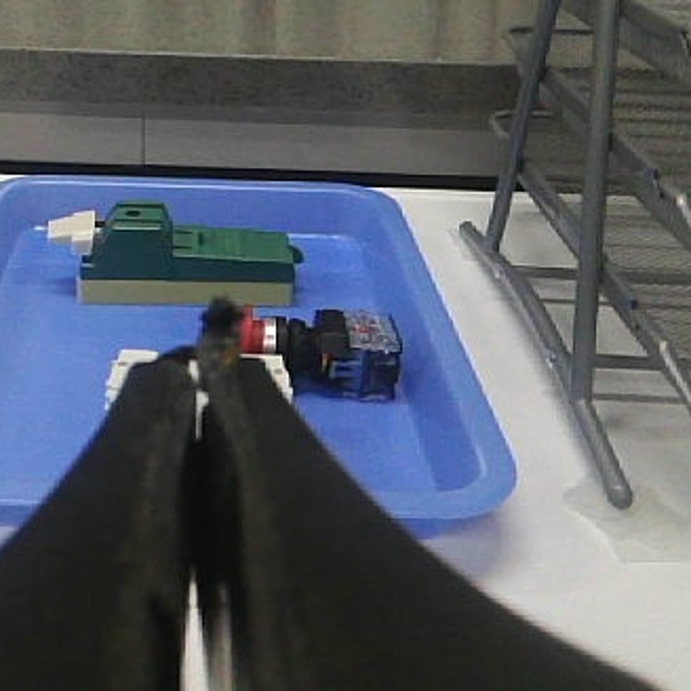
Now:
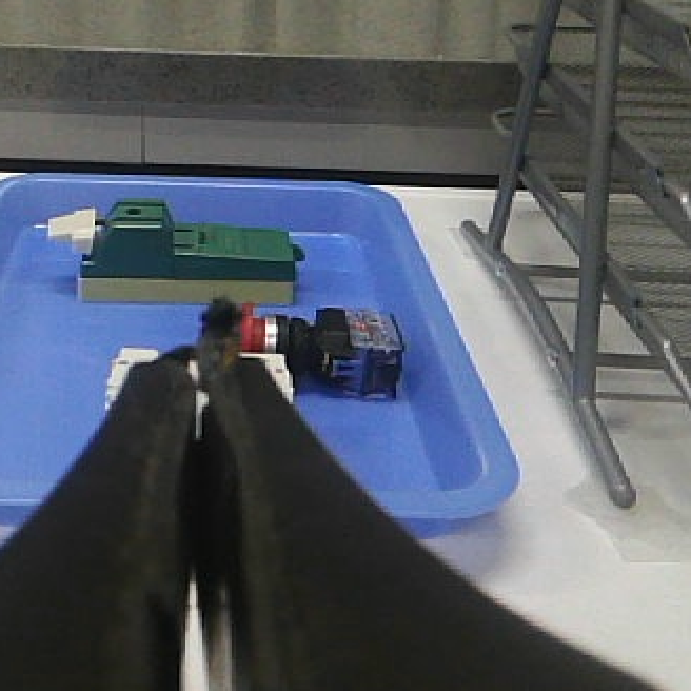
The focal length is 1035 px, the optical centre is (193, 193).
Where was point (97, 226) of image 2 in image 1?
[97, 228]
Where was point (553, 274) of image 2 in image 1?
[551, 276]
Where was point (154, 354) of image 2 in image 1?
[154, 355]
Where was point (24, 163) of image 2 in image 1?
[23, 165]
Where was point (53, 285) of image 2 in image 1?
[53, 287]
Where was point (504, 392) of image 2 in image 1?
[502, 394]
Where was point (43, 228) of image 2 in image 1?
[42, 230]
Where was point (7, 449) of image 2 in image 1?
[7, 450]
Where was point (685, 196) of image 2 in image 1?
[682, 198]
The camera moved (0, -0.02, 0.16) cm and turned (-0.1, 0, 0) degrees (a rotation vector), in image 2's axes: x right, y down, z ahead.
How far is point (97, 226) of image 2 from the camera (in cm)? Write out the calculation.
Match in image 1: (97, 228)
Lens distortion: small
Corrected for the turn = (97, 228) rotated by (0.1, 0, 0) degrees = (97, 226)
Parallax in x = 97 - 97 = 0 px, too small to triangulate
Depth ~ 55.6 cm
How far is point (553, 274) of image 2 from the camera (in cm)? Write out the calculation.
Match in image 1: (551, 276)
Lens distortion: small
Corrected for the turn = (551, 276) rotated by (0.1, 0, 0) degrees = (551, 274)
Parallax in x = 551 - 553 = -2 px, too small to triangulate
Depth ~ 57.1 cm
